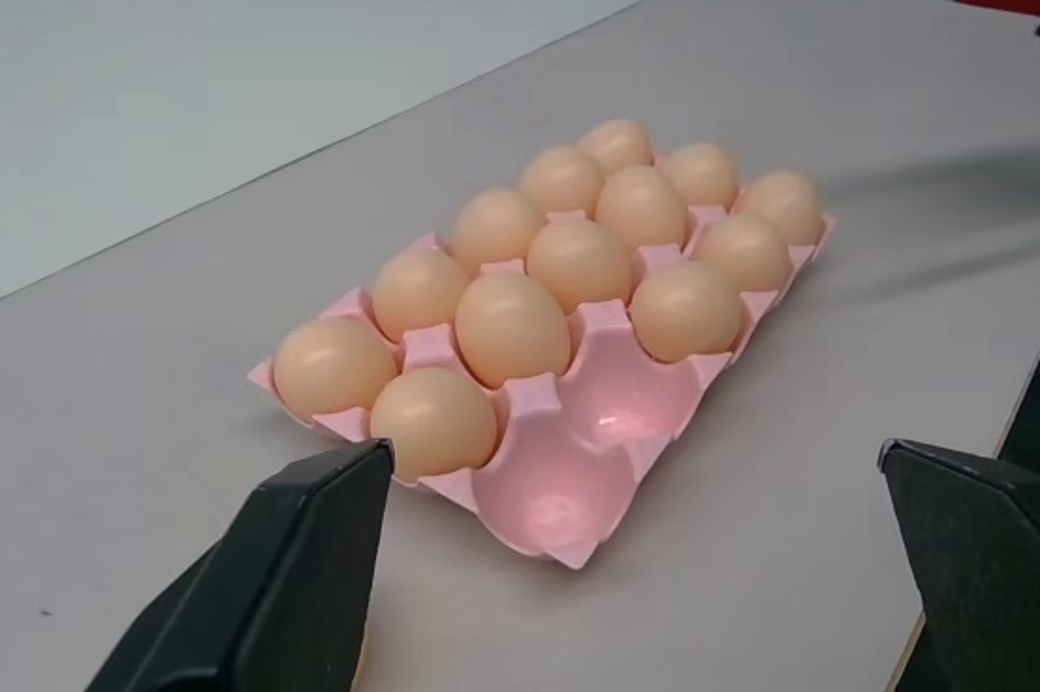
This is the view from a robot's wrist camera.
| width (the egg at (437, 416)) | 3.8 centimeters |
